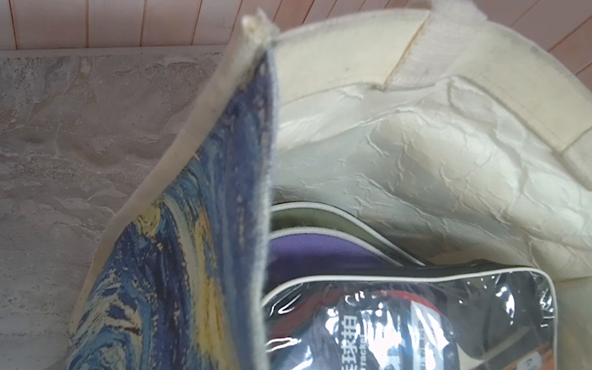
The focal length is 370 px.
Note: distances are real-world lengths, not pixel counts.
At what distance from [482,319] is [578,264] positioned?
7.0 cm

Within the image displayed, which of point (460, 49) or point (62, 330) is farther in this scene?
point (62, 330)

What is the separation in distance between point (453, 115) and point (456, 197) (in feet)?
0.191

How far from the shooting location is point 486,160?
0.193 m

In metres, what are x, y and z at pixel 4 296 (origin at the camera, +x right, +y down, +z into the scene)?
(-0.239, 0.085, 0.271)

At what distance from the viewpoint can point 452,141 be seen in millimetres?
185

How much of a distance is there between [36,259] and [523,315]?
367mm

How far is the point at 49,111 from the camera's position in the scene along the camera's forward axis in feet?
1.191

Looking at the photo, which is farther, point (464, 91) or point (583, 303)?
point (583, 303)

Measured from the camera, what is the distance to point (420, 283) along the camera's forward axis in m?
0.199

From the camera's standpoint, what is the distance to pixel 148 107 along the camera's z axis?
42.1 centimetres

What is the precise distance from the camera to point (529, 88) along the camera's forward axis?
16.6 centimetres

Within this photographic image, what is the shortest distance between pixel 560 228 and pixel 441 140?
9.3 centimetres

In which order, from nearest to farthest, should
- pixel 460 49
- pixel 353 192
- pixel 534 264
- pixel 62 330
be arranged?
pixel 460 49 < pixel 353 192 < pixel 534 264 < pixel 62 330

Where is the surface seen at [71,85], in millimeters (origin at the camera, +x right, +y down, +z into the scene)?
(-250, -102, 387)

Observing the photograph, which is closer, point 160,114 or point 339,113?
point 339,113

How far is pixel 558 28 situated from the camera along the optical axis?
64.6cm

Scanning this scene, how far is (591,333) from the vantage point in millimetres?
238

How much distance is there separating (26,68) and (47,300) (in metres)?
0.239

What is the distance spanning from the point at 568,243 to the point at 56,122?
1.430 feet

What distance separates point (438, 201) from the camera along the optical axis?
22.1cm

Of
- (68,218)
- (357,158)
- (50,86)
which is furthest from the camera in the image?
(50,86)

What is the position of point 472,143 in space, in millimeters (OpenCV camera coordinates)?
(83, -18, 186)
